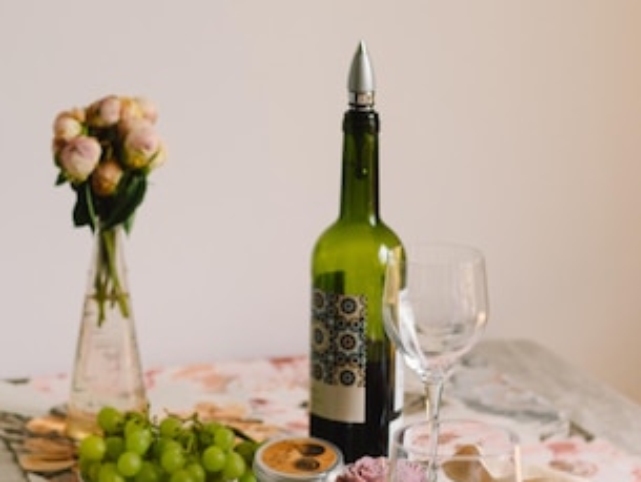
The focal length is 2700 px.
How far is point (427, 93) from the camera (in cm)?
291.2
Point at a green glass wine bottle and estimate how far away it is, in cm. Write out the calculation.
Location: (352, 293)
Edges: (347, 457), (360, 45)
Span in pixels = sqrt((360 - 347)^2 + (457 - 45)^2) = 412 px
Actual span: about 34.3 cm
Depth = focal length * actual span / span in pixels = 2700 * 34.3 / 412 = 224.8 cm
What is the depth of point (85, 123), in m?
2.402
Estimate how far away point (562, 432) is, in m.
2.523
